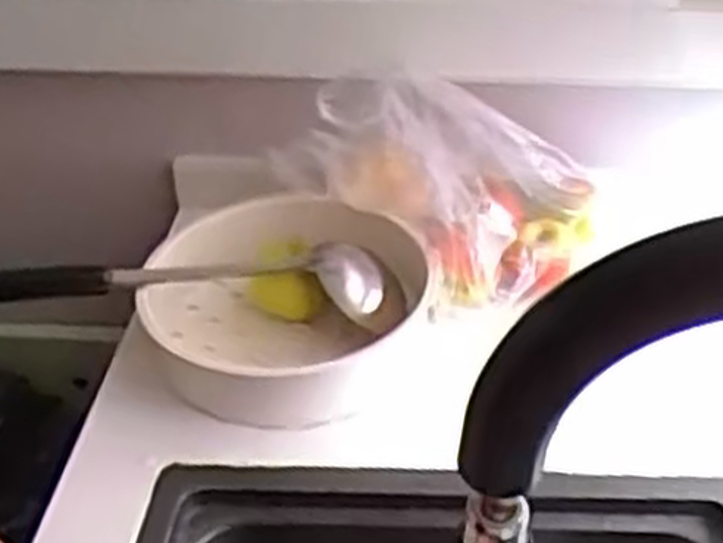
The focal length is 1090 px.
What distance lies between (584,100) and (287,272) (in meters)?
0.287

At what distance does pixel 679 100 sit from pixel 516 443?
0.620m

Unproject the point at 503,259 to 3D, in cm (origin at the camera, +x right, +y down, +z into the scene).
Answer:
(11.1, -0.9, 84.8)

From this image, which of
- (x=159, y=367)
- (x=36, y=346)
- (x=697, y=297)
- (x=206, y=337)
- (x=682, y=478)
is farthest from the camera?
(x=36, y=346)

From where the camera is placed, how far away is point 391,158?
2.733 ft

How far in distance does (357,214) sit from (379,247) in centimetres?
3.3

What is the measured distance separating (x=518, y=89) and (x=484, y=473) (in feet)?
2.025

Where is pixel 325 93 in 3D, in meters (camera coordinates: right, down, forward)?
(-0.029, -0.145, 0.893)

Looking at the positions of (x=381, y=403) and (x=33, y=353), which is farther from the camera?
(x=33, y=353)

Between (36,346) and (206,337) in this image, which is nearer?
(206,337)

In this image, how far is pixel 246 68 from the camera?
0.911 m

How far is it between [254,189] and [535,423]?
27.99 inches

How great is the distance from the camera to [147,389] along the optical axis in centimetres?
84.7

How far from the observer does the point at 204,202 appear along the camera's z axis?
1.031 meters

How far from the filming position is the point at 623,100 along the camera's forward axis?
2.911ft

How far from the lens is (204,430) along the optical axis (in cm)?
84.7

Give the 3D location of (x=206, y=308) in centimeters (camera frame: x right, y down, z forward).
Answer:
(-12.5, 3.0, 92.1)

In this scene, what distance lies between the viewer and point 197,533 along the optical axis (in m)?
0.773

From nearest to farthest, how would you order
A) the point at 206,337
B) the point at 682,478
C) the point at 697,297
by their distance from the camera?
the point at 697,297 → the point at 682,478 → the point at 206,337

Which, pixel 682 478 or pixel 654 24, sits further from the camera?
pixel 654 24

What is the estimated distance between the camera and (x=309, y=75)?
0.890 m

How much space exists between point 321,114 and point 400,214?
0.370ft

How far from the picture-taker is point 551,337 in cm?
30.1
